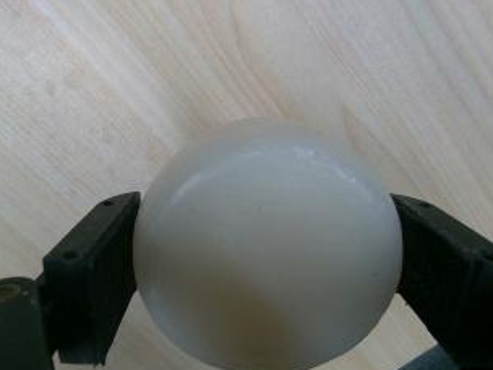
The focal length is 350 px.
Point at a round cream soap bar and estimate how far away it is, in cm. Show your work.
Position in the image: (268, 229)
Edges: (173, 342), (358, 158)
Apparent size = √((358 - 173)² + (342 - 158)²) = 261 px
Real size ≈ 5.6 cm
Depth = focal length · real size / apparent size = 350 · 5.6 / 261 = 7.5 cm
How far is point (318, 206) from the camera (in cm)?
6.9
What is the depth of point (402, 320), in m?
0.195
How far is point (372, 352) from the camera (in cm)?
20.2
